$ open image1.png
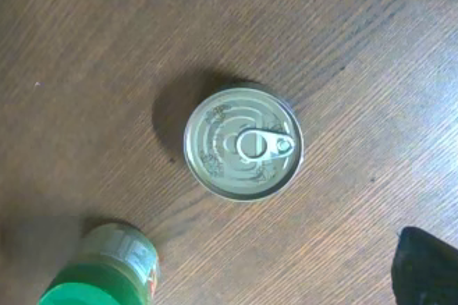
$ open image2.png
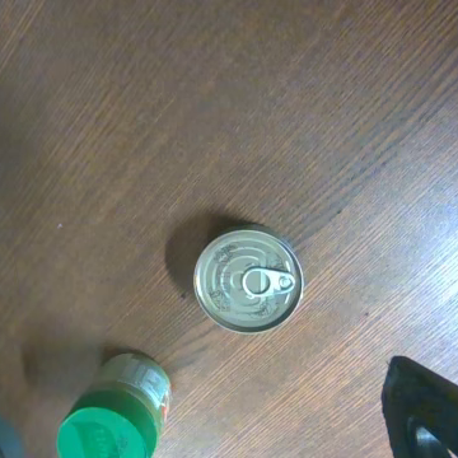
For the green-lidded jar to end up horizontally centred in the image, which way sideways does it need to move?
right
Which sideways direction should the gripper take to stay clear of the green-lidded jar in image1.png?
right
